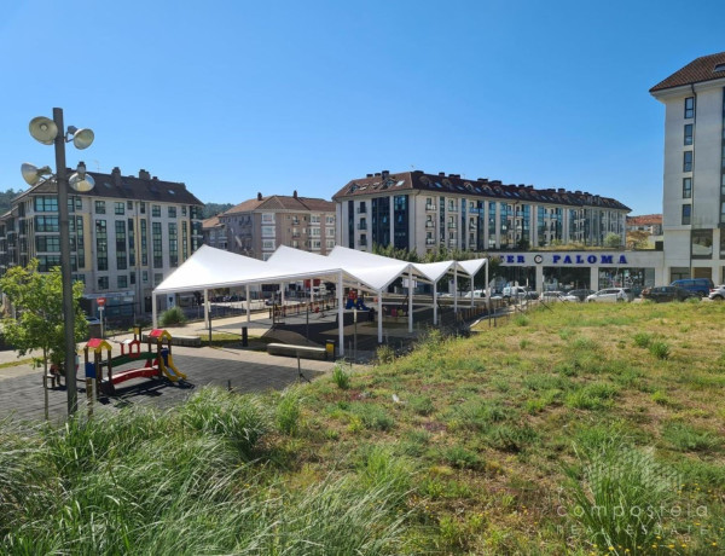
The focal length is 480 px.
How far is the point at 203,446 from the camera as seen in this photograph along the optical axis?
568 centimetres

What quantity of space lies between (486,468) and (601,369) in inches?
258

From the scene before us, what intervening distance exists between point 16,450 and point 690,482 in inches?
296

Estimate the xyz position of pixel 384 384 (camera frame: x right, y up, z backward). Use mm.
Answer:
(545, -2608, -11750)

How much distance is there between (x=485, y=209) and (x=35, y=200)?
5145 cm

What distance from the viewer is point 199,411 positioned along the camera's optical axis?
720cm

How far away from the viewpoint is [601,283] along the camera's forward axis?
47.2m

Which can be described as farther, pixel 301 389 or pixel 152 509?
pixel 301 389

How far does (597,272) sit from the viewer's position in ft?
152

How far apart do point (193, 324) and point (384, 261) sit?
12123 mm

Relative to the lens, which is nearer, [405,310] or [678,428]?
[678,428]

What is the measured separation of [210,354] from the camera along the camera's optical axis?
1903 centimetres

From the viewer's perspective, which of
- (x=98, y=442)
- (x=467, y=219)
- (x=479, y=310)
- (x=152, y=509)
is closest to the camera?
(x=152, y=509)

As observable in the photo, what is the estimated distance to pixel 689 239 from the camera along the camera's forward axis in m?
42.6

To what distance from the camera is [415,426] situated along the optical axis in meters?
8.34

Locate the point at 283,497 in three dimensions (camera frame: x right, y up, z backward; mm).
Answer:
(-795, -2203, -4840)

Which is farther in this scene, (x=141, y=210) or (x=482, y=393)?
(x=141, y=210)

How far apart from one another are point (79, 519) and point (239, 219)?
74.8 meters

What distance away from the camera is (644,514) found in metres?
4.38

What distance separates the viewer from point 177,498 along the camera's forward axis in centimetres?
443

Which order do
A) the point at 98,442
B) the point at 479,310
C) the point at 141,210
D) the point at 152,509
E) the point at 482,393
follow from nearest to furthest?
the point at 152,509
the point at 98,442
the point at 482,393
the point at 479,310
the point at 141,210

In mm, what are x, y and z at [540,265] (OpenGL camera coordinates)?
(18011, 1282, -48688)

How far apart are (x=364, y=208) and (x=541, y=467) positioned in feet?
186
